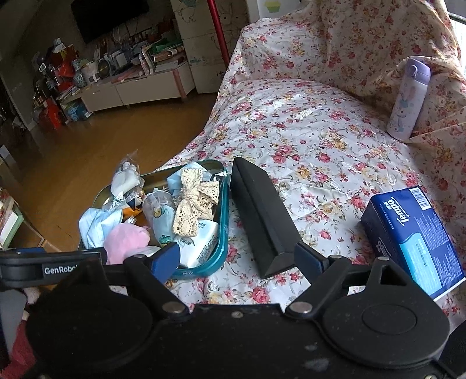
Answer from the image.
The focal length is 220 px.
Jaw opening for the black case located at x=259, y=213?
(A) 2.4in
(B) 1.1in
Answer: (A) 2.4in
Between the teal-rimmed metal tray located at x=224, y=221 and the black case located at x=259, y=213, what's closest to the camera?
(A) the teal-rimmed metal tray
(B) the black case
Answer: (B) the black case
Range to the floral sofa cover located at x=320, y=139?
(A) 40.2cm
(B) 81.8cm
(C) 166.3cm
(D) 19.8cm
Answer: (A) 40.2cm
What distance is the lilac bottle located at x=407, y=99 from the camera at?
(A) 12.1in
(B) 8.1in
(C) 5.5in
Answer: (A) 12.1in
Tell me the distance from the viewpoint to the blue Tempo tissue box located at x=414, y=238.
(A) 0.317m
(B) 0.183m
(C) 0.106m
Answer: (B) 0.183m
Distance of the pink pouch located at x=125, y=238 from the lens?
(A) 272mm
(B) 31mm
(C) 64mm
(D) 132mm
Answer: (A) 272mm
